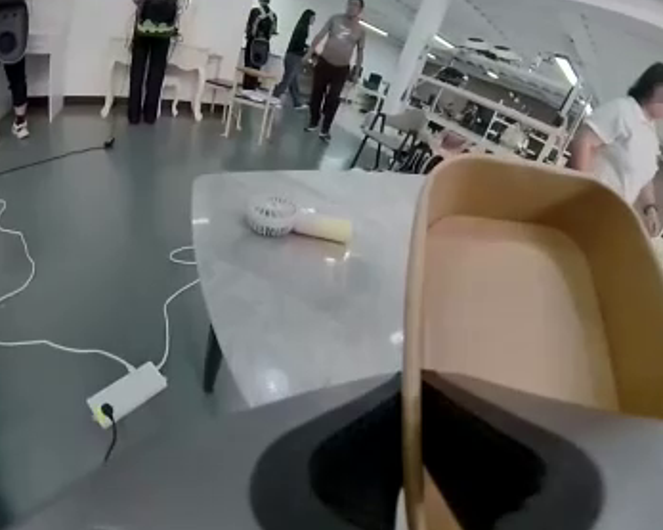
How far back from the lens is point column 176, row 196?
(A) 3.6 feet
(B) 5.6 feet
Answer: B
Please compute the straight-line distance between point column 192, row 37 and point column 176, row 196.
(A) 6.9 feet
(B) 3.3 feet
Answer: A
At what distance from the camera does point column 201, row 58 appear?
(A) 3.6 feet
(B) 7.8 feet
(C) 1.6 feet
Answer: B
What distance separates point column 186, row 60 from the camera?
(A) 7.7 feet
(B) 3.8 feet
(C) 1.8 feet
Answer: A
